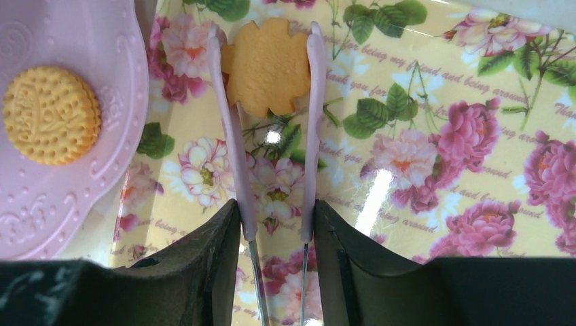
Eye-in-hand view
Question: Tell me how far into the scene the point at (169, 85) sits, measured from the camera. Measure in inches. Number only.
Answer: 5.8

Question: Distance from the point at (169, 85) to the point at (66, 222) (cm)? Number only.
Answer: 8.8

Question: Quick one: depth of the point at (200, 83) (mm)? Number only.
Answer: 149

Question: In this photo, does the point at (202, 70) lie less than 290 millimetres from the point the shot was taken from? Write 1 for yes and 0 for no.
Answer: 1

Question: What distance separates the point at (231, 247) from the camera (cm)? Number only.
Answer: 10.7

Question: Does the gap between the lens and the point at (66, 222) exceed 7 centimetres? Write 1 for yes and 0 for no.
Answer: 1

